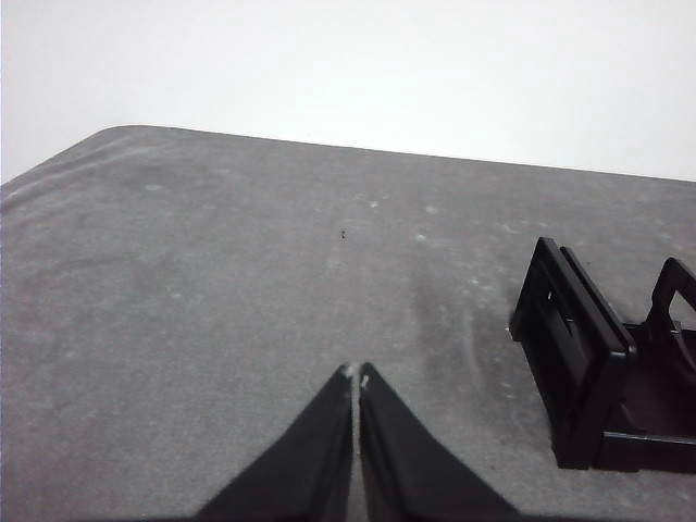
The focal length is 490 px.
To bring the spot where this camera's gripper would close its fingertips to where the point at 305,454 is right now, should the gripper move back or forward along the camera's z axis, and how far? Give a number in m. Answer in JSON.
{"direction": "back", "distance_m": 0.041}

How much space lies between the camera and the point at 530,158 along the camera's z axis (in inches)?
27.80

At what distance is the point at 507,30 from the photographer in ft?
2.055

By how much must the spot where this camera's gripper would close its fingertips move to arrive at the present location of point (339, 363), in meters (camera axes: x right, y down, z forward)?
(-0.012, 0.036, 0.195)

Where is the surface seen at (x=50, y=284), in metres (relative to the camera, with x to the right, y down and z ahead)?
(-0.225, 0.017, 0.366)

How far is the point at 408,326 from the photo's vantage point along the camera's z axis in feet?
1.179

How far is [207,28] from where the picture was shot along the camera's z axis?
643 millimetres

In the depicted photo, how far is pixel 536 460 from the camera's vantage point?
26.6cm

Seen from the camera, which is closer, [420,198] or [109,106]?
[420,198]

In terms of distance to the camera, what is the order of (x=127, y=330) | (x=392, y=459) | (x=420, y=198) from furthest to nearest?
(x=420, y=198) → (x=127, y=330) → (x=392, y=459)

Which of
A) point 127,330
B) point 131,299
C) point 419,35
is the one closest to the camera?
point 127,330

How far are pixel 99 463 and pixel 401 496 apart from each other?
22.5 centimetres

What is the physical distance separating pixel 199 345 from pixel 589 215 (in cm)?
46.1

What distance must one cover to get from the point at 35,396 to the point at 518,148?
0.633 meters

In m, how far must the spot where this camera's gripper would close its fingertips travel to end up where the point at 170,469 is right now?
0.167

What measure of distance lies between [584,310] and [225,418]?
0.200 m

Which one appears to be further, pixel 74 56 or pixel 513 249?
pixel 74 56

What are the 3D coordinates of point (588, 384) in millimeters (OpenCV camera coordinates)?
(114, 60, 243)

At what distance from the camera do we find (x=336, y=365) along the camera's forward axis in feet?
1.039

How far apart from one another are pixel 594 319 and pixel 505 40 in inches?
19.69

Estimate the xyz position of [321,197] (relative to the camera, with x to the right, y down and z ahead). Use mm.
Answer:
(-39, -72, 552)

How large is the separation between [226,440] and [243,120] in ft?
1.763

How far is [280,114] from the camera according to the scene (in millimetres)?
693

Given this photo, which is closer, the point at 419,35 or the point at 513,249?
the point at 513,249

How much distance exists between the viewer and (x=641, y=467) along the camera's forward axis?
10.40 inches

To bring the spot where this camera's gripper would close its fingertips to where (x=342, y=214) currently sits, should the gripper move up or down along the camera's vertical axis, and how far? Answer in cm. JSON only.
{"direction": "up", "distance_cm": 7.9}

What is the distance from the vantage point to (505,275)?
436 mm
